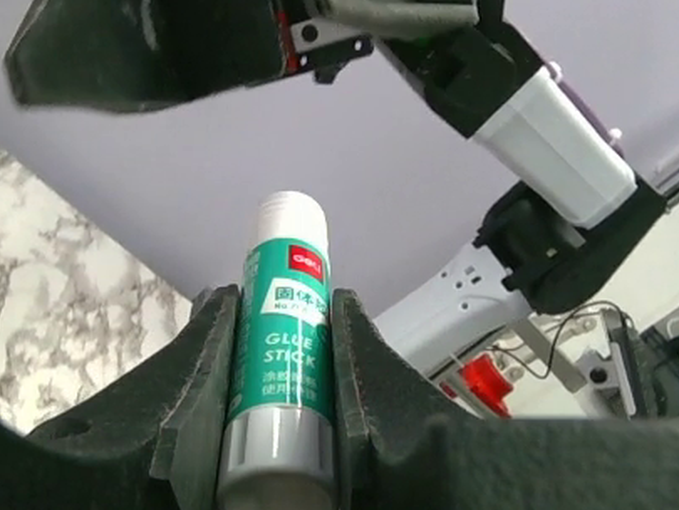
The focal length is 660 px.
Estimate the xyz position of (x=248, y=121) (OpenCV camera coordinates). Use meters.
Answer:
(-0.107, -0.157, 0.764)

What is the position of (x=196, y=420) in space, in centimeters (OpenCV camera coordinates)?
(-1.9, 2.2, 8.8)

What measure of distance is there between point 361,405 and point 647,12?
0.805 metres

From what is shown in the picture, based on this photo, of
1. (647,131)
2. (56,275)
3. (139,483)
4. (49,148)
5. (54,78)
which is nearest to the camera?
(139,483)

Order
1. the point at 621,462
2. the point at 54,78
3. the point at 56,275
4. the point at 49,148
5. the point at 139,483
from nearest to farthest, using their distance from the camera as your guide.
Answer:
the point at 621,462
the point at 139,483
the point at 54,78
the point at 56,275
the point at 49,148

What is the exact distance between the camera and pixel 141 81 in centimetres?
20.2

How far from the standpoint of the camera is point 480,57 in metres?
0.309

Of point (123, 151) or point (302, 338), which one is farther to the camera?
point (123, 151)

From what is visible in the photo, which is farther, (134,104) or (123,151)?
(123,151)

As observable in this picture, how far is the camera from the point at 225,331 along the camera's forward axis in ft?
0.389

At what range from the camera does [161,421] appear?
0.255 feet

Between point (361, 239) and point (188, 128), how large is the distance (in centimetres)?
26.0

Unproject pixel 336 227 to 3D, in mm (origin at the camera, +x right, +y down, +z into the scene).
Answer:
(-5, -36, 844)

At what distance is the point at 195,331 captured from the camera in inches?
4.54

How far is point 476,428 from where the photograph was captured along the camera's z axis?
37 millimetres

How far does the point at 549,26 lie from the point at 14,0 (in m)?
0.588

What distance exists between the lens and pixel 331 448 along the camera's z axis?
0.349 feet

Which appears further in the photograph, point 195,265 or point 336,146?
point 195,265

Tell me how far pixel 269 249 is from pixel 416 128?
66.2cm

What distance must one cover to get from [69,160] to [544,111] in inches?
22.90

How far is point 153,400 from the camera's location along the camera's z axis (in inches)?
3.34

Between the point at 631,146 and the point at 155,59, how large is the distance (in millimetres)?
763

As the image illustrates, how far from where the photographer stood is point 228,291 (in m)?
0.143
